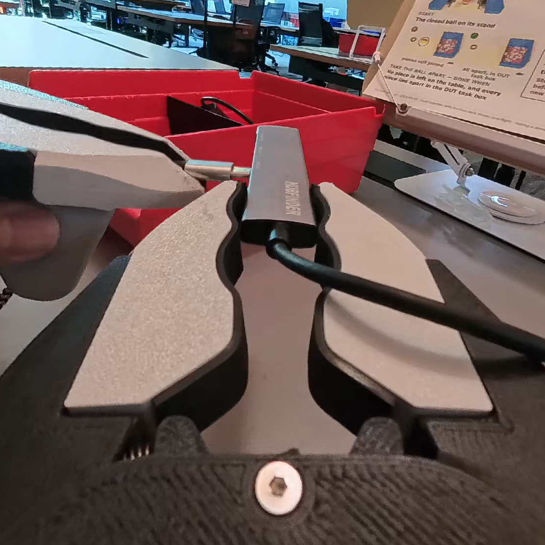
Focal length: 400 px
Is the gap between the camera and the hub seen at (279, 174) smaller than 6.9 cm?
no
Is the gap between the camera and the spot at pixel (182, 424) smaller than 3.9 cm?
no
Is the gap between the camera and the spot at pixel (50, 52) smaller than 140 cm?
yes
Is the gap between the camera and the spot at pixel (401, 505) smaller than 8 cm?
yes
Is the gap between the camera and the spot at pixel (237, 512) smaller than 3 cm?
no
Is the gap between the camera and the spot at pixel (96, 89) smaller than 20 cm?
no
